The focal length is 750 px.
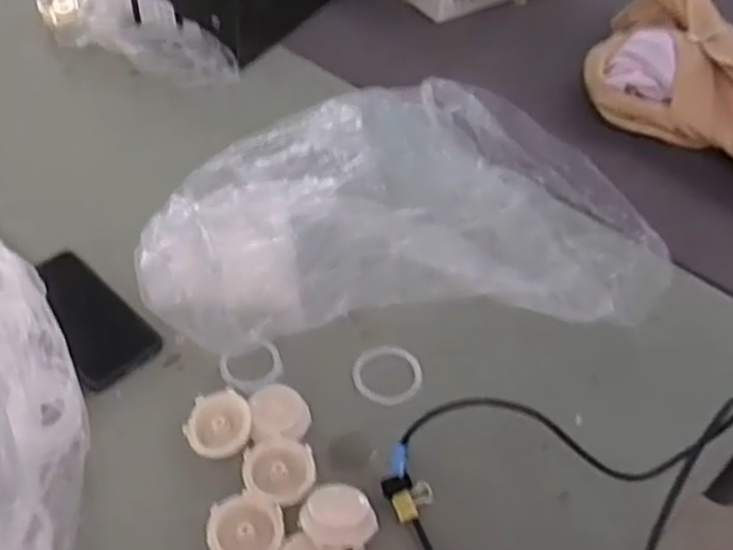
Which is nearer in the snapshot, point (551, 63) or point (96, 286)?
point (96, 286)

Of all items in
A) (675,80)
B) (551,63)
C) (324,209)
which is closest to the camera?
(324,209)

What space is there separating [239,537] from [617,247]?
0.44m

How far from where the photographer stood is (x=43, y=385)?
0.58 meters

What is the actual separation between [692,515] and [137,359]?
3.401 ft

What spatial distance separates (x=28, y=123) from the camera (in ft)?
2.94

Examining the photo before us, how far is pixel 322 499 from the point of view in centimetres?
54.1

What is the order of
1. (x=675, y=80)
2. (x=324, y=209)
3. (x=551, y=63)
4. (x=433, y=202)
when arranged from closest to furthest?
(x=324, y=209)
(x=433, y=202)
(x=675, y=80)
(x=551, y=63)

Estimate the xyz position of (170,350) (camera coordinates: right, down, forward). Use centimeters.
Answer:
(-17.6, 6.7, 64.6)

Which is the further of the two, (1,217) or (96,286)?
(1,217)

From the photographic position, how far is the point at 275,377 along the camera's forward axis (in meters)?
0.66

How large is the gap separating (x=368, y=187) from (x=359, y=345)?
0.14 m

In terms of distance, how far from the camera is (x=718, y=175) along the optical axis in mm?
860

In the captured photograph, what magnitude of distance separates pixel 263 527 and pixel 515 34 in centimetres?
79.1

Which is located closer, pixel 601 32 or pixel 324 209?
pixel 324 209

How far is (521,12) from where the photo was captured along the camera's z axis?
1.08m

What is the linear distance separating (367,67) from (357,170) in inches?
17.76

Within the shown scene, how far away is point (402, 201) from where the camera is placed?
71.6cm

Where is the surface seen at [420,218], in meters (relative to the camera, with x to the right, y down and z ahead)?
(0.046, -0.054, 0.721)

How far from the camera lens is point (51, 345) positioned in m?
0.60

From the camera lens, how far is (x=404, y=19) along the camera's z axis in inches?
42.57

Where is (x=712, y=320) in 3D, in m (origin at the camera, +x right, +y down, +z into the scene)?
(0.296, 0.040, 0.702)

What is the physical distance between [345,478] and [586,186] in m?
0.41
